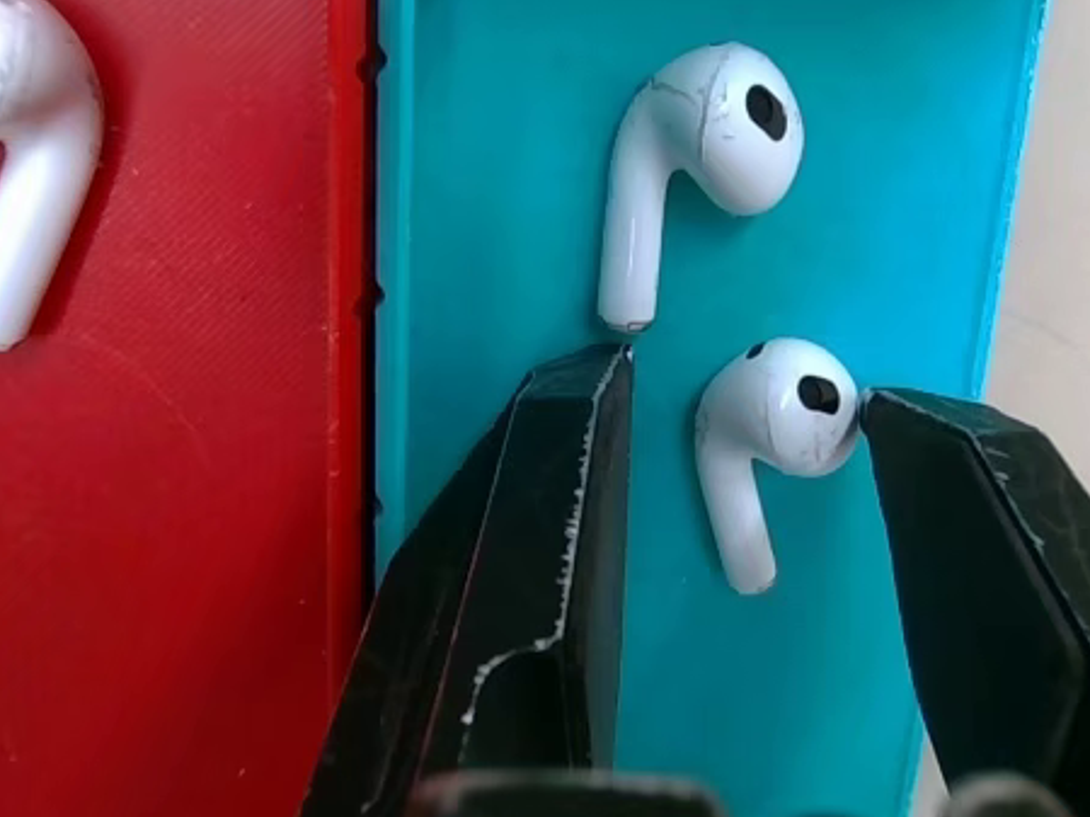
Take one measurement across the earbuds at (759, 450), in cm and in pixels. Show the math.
True span ≈ 2.5 cm
Edge pixels: (712, 530), (822, 347)
Span in pixels = √((822 - 712)² + (530 - 347)²) = 214 px
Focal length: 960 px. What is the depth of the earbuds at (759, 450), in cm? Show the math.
Depth = focal length × true span / span in pixels = 960 × 2.5 / 214 = 11.2 cm
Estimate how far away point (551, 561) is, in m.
0.067
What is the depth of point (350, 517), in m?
0.074
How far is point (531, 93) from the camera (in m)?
0.095
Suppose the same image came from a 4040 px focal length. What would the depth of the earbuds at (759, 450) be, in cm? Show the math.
Depth = focal length × true span / span in pixels = 4040 × 2.5 / 214 = 47.2 cm
